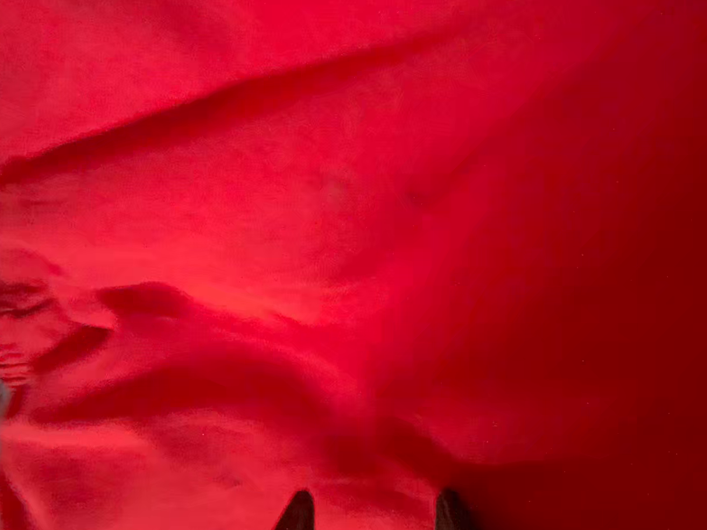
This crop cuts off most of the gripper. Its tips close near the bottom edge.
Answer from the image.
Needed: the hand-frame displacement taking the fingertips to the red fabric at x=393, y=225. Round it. The fingertips need to go 1 cm to the right, 6 cm up and 2 cm forward.
